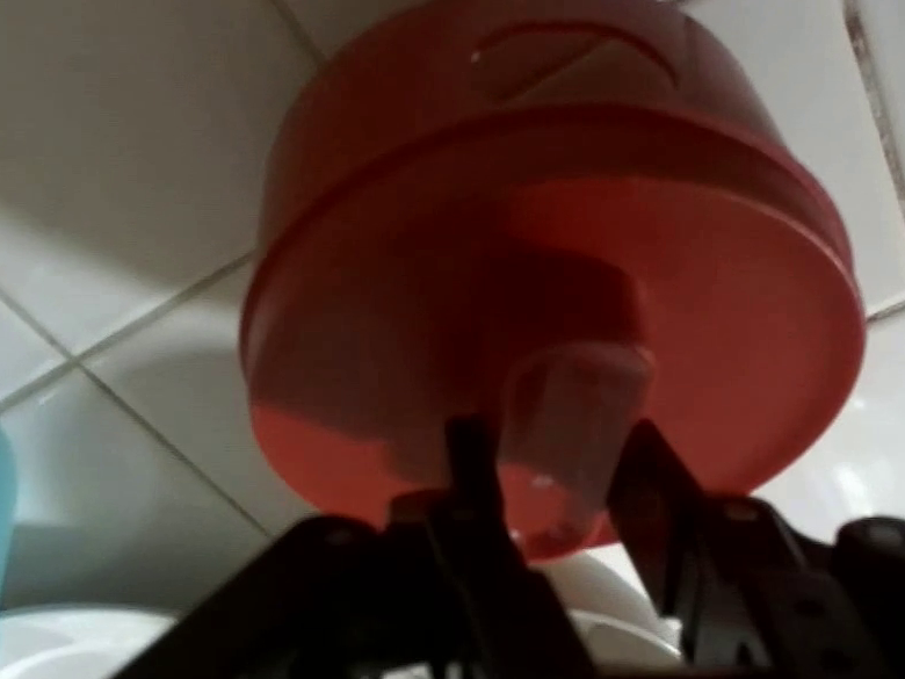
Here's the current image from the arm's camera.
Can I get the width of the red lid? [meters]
The width of the red lid is 0.101 meters.

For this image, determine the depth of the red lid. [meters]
Looking through the camera, the red lid is about 0.137 meters away.

